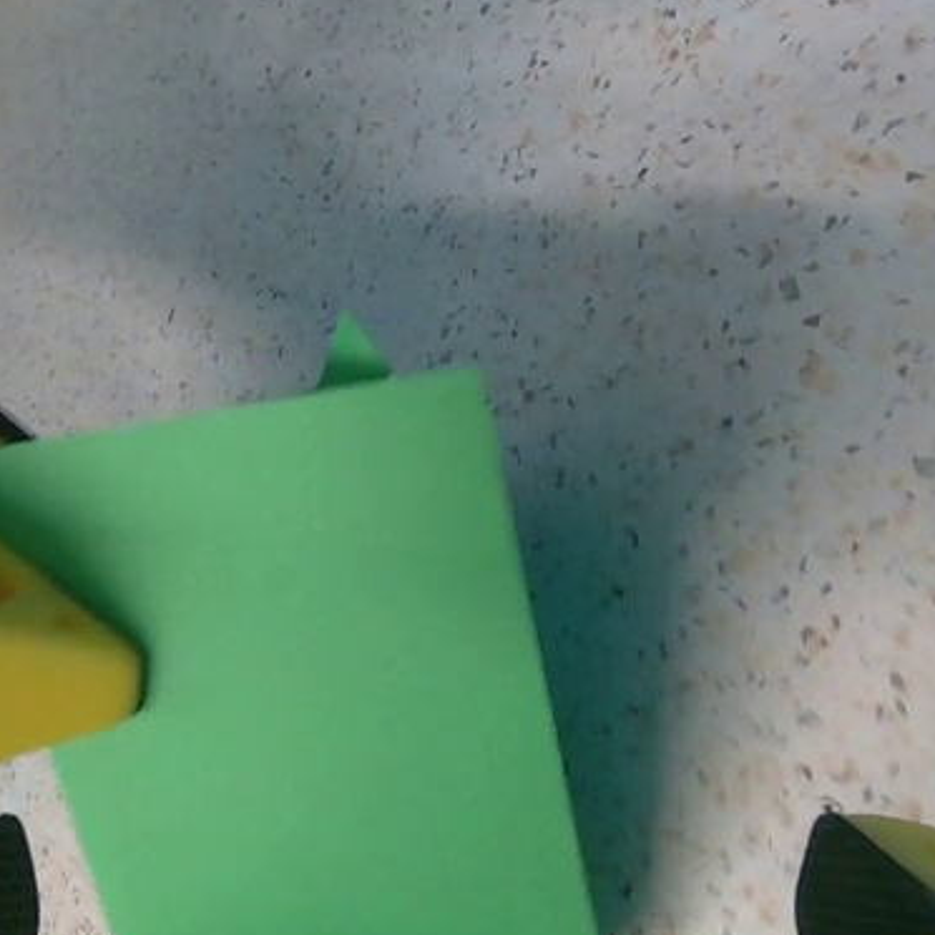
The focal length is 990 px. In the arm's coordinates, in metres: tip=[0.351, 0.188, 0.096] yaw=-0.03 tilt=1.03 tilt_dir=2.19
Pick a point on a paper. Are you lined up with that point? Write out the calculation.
Paper: pixel (328, 830)
Spot straight below the gripper: (816, 834)
Gap right in the picture ≈ -0.063 m
Gap up in the picture ≈ 0.000 m
Picture right, in the arm's axes = (cos(yaw), sin(yaw)) = (cos(-0.03), sin(-0.03)) = (1.000, -0.030)
Picture up, in the arm's axes = (-sin(yaw), cos(yaw)) = (0.030, 1.000)
Move = gap right × picture right + gap up × picture up = -0.063 × (1.000, -0.030) + 0.000 × (0.030, 1.000) = (-0.063, 0.002) m
New position = tip + move = (0.351, 0.188) + (-0.063, 0.002) = (0.288, 0.190) m
Distance to move = √((-0.063)² + 0.002²) = 0.063 m
Lined up (within 0.02 m)? 0.063 ≥ 0.02, so no
